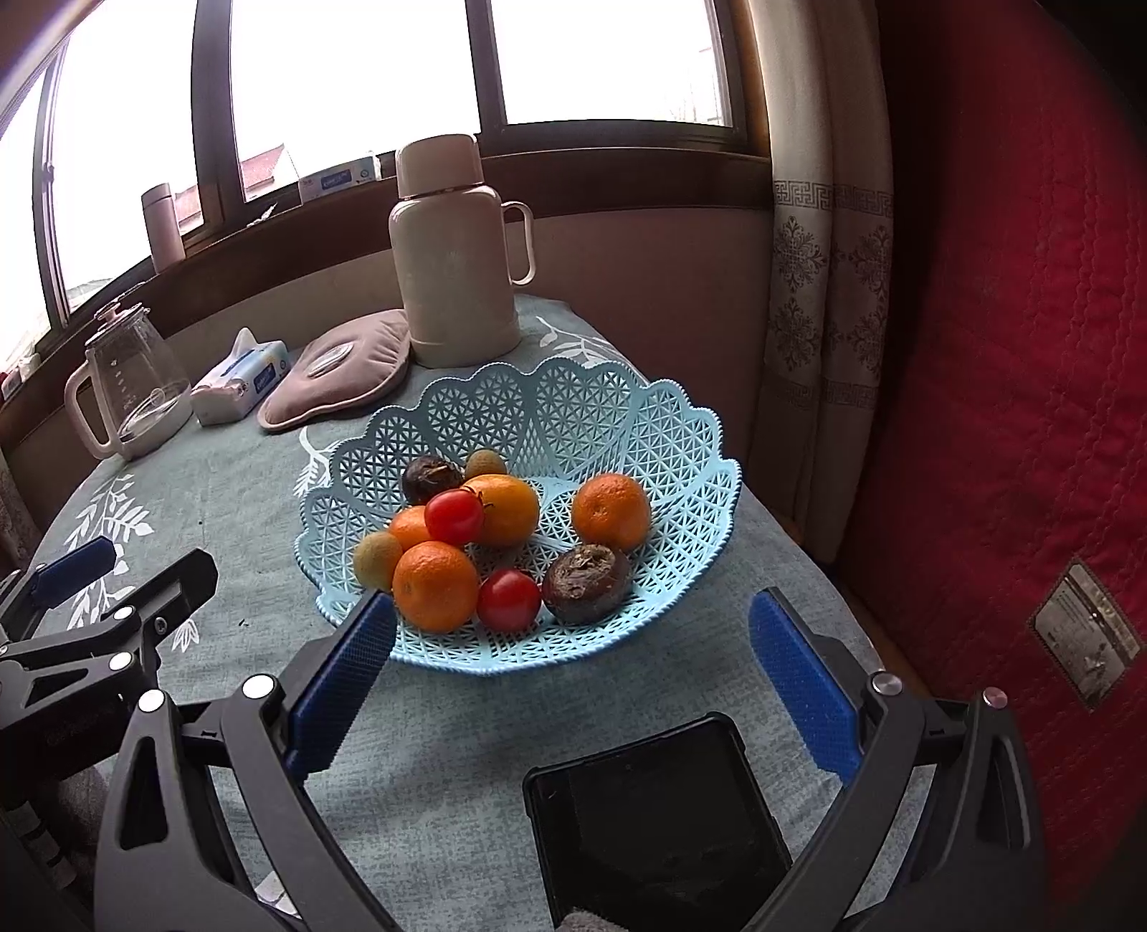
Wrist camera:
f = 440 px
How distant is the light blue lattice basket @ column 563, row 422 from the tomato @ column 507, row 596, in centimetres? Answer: 13.9 centimetres
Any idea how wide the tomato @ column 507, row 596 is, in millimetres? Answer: 27 millimetres
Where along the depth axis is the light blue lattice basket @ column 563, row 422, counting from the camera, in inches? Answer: 11.4 inches
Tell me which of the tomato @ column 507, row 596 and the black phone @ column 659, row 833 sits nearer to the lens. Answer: The black phone
